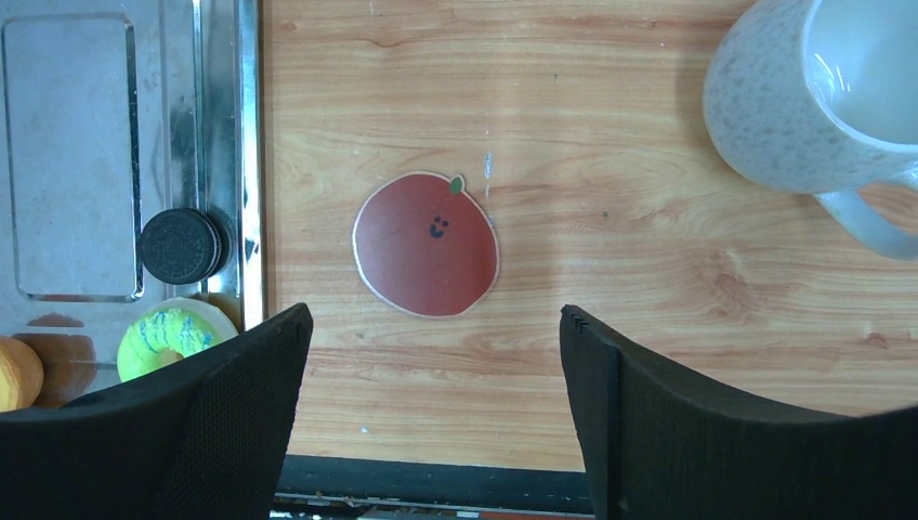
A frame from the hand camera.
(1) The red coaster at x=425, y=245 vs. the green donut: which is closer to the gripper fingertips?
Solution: red coaster
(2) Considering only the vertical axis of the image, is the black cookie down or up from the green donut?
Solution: up
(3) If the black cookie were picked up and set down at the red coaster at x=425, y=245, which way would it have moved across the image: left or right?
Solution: right
